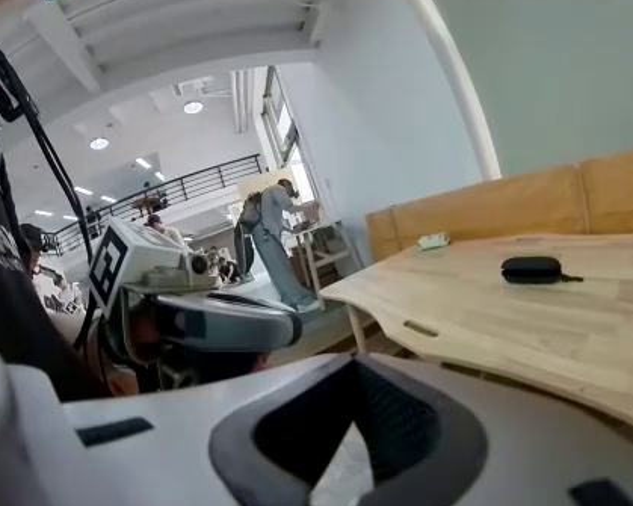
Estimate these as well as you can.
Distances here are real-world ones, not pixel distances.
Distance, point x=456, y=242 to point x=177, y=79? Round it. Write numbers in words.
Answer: two hundred forty-seven centimetres
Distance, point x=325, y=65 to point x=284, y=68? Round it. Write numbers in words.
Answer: one hundred thirty-seven centimetres
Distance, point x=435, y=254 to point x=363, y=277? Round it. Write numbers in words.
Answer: thirty-seven centimetres
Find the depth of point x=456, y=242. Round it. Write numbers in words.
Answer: one hundred three centimetres
